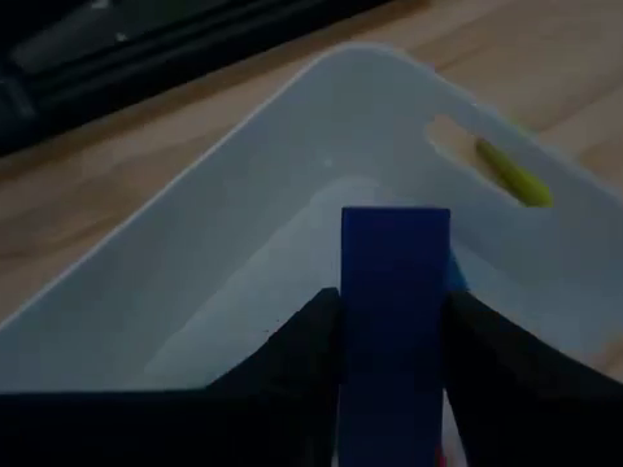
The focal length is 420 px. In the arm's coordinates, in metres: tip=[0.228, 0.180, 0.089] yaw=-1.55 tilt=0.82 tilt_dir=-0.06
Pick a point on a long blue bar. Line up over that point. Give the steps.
Long blue bar: pixel (390, 311)
Going straight down, the gripper lands at: (393, 310)
Error right in the image ≈ -0.004 m
Error up in the image ≈ -0.006 m
Image right, in the arm's axes = (cos(yaw), sin(yaw)) = (cos(-1.55), sin(-1.55)) = (0.021, -1.000)
Image up, in the arm's axes = (-sin(yaw), cos(yaw)) = (1.000, 0.021)
Move = error right · image right + error up · image up = -0.004 · (0.021, -1.000) + (-0.006) · (1.000, 0.021) = (-0.006, 0.004) m
Goal = tip + move = (0.228, 0.180) + (-0.006, 0.004) = (0.222, 0.184) m
Distance to move = √((-0.006)² + 0.004²) = 0.007 m
Lined up before the move (within 0.02 m)? 0.007 < 0.02, so yes
